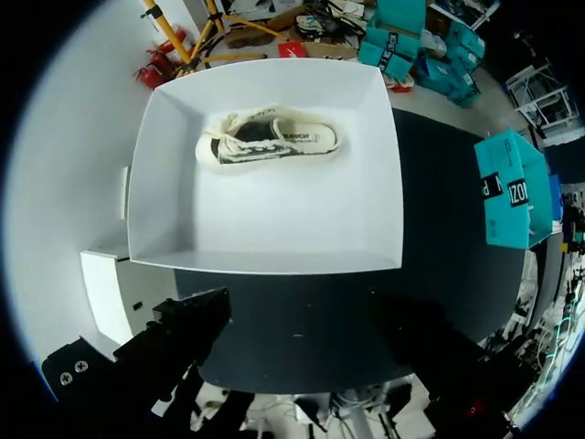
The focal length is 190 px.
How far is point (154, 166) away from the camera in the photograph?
25.1 centimetres

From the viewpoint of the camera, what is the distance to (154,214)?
0.264 metres

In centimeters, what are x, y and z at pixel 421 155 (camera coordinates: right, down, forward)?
(27.4, -15.2, 34.4)

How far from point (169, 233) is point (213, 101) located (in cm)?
26.7

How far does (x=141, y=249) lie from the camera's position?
0.228 m

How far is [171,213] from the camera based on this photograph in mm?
312

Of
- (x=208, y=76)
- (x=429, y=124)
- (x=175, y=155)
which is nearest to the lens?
(x=208, y=76)

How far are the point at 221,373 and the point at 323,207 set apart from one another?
46.6 cm

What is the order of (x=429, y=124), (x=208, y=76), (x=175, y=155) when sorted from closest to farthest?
(x=208, y=76) → (x=175, y=155) → (x=429, y=124)

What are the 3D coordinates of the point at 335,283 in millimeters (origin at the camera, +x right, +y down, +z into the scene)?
(70, 109, 347)

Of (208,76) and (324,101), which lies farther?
(324,101)

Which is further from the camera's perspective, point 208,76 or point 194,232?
point 194,232

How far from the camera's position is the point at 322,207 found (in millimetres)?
342

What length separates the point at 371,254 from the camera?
0.965 feet

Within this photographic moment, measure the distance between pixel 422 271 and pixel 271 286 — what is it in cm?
31.8

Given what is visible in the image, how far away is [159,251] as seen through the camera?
0.273 metres

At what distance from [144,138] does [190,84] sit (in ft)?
0.385

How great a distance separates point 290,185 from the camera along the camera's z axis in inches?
13.43

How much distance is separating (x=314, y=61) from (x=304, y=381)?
63.2cm

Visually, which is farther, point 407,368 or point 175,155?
point 407,368

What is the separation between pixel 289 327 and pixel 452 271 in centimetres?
40.3

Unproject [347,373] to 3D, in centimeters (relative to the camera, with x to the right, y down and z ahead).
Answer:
(11.9, 35.5, 35.0)

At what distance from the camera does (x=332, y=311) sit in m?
0.347
